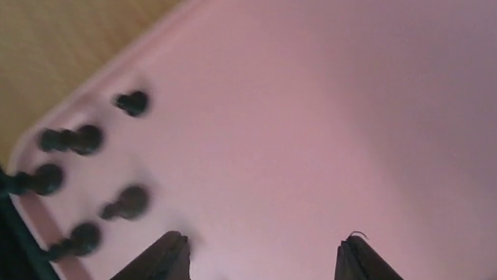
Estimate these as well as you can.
The horizontal offset in the image from the tool tip to the dark pawn at column 84, row 140 is 4.1 inches to the left.
The gripper-frame move from the fingertips to the pink tray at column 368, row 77 is 2.2 inches to the right, 0.1 inches up and 5.0 inches forward.
